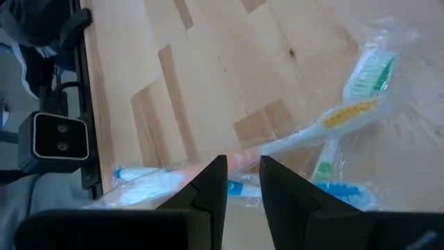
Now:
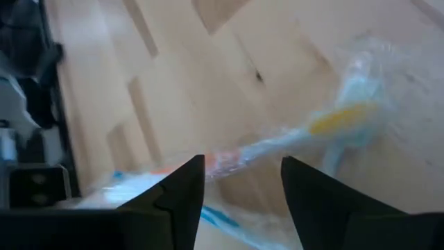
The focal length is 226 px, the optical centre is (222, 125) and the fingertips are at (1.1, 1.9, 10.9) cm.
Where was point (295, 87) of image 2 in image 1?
[324, 64]
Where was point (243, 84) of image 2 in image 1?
[275, 59]
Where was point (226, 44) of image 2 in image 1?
[263, 23]
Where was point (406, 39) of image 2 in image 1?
[422, 22]
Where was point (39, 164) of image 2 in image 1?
[62, 116]
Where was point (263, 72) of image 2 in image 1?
[296, 49]
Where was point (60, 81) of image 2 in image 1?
[85, 43]
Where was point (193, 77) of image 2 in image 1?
[227, 49]
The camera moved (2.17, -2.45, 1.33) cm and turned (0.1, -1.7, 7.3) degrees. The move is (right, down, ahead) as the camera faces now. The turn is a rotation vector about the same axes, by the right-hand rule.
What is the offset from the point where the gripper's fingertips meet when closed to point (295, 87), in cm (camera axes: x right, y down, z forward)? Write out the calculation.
Match in image 1: (324, 64)
Lens distortion: small
Without the rotation = (324, 64) rotated by (-0.1, 1.7, -7.3) degrees = (323, 51)
Shift in y = 51 - 87 = -36 px
Pixels from centre = 51 - 125 = -74 px
Depth = (focal length * move down - pixels from centre * move ahead) / shift = (226 * (-2.45) - (-74) * 1.33) / (-36) = (-553.7 - (-98.42)) / (-36) = -455.28 / (-36) = 12.6 cm
Right of the camera = (x - centre x) * depth / focal length = (295 - 222) * 12.6 / 226 = 4.1 cm
Down from the camera = (y - centre y) * depth / focal length = (87 - 125) * 12.6 / 226 = -2.1 cm
Offset = (right, down, depth) - fingertips = (4.1, -2.1, 12.6) - (1.1, 1.9, 10.9) = (3.0, -4.0, 1.7) cm
Between the fingers? no
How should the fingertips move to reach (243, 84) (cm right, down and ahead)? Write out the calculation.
Match in image 1: (275, 59)
Lens distortion: small
Without the rotation = (275, 59) rotated by (-0.1, 1.7, -7.3) degrees = (273, 52)
Shift in y = 52 - 84 = -32 px
Pixels from centre = 52 - 125 = -73 px
Depth = (focal length * move down - pixels from centre * move ahead) / shift = (226 * (-2.45) - (-73) * 1.33) / (-32) = (-553.7 - (-97.09)) / (-32) = -456.61 / (-32) = 14.3 cm
Right of the camera = (x - centre x) * depth / focal length = (243 - 222) * 14.3 / 226 = 1.3 cm
Down from the camera = (y - centre y) * depth / focal length = (84 - 125) * 14.3 / 226 = -2.6 cm
Offset = (right, down, depth) - fingertips = (1.3, -2.6, 14.3) - (1.1, 1.9, 10.9) = (0.2, -4.5, 3.4) cm
Between the fingers? no
